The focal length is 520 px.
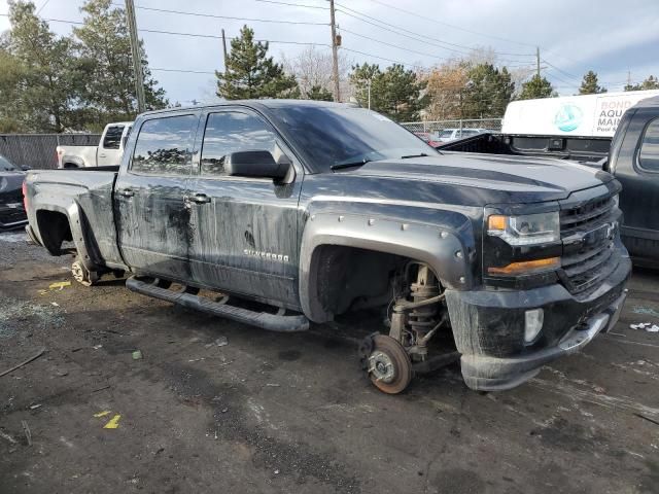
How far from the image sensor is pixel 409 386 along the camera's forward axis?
346 cm

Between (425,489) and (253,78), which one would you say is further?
(253,78)

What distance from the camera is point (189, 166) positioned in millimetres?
4184

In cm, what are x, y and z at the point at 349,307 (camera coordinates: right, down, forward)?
(15, 44, 375)

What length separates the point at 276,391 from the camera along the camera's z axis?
350cm

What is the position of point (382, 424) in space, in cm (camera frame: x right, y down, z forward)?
(31, 105, 305)

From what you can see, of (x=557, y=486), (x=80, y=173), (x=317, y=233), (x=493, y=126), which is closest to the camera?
(x=557, y=486)

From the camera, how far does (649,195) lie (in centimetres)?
523

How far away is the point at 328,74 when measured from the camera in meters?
61.0

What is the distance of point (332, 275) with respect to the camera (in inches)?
136

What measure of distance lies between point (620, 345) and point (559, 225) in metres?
1.89

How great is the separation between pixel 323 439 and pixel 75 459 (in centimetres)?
135

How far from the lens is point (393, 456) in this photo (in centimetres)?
275

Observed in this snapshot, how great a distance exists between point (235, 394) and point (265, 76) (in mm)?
32974

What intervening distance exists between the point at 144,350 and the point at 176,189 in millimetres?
1335

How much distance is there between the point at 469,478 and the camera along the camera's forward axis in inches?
101

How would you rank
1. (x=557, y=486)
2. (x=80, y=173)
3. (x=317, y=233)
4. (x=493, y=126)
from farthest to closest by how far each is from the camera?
(x=493, y=126) → (x=80, y=173) → (x=317, y=233) → (x=557, y=486)

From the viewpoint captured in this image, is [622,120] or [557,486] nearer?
[557,486]

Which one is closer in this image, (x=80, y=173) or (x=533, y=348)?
(x=533, y=348)

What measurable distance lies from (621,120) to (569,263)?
3.63 metres

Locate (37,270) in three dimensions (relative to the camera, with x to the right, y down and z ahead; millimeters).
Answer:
(-3901, 310, 6918)

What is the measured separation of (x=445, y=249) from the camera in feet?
8.76

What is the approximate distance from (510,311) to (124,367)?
2852 millimetres
